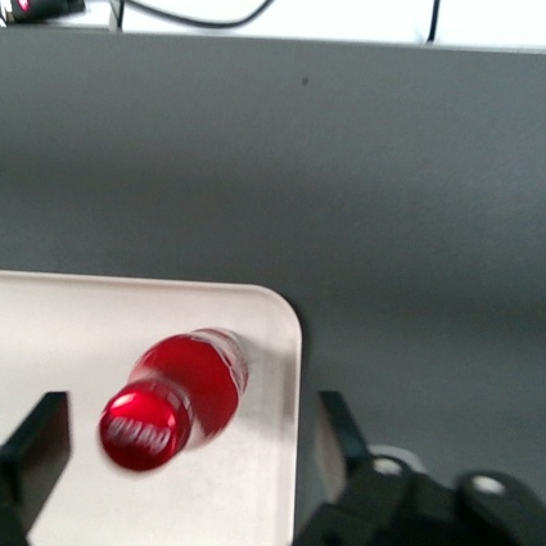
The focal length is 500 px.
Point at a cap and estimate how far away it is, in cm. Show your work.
Pixel: (144, 427)
Opposite edges: (112, 458), (181, 389)
Span in the image = √((181 - 112)² + (458 - 389)²) = 98 px
Physical span ≈ 3.4 cm
Depth = focal length · physical span / span in the image = 500 · 3.4 / 98 = 17.3 cm
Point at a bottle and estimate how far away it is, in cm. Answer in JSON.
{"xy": [181, 392], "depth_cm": 19.5}
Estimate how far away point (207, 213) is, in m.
0.344
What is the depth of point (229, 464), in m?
0.319
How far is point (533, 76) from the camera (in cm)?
33.9
